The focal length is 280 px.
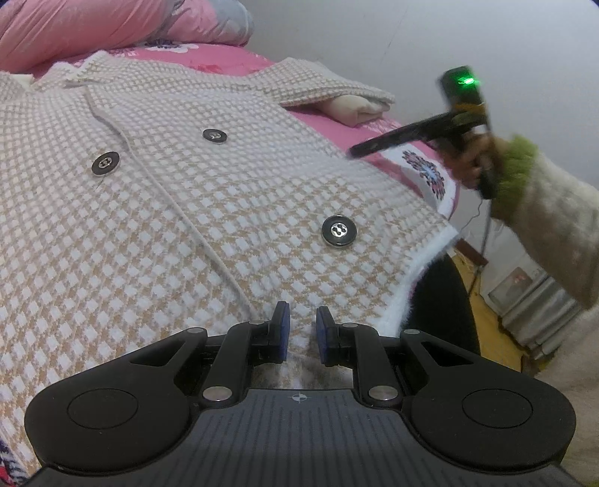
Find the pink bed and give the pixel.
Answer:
[378, 129]

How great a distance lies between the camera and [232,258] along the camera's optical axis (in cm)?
16.8

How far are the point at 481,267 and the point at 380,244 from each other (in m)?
1.545

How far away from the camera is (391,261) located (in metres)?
0.215

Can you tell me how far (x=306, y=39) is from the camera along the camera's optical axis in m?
1.324

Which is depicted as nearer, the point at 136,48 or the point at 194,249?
the point at 194,249

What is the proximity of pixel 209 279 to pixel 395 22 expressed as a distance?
153.8cm

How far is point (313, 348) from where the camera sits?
14.4 cm

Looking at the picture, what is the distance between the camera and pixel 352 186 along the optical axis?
26.6 centimetres

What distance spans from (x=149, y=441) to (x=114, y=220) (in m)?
0.163

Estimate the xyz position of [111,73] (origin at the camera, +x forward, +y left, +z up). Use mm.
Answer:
(327, 321, 293)

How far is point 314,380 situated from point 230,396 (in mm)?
81

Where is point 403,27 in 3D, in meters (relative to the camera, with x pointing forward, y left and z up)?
(1.019, -0.518, 1.095)

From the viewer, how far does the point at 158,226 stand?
0.166 meters

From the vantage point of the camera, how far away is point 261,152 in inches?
10.91

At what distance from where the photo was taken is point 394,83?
3.966ft

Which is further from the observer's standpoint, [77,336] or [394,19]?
[394,19]

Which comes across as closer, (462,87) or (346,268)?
(346,268)
